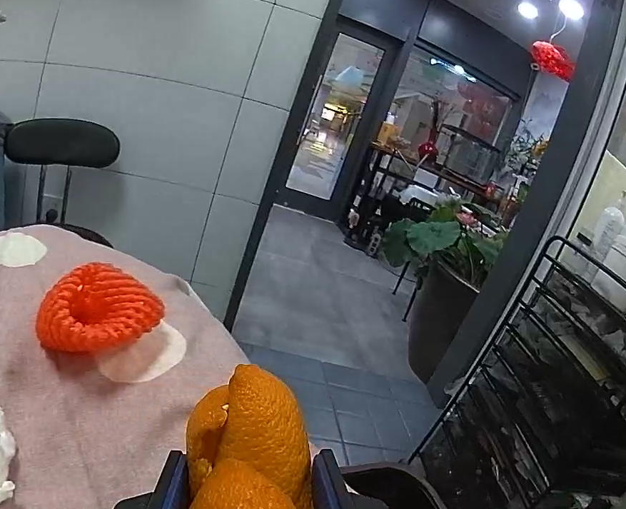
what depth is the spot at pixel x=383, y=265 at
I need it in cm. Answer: 391 cm
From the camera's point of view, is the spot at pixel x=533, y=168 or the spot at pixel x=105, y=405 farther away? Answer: the spot at pixel x=533, y=168
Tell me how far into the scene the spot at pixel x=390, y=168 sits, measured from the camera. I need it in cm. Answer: 428 cm
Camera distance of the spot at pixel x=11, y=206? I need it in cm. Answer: 106 cm
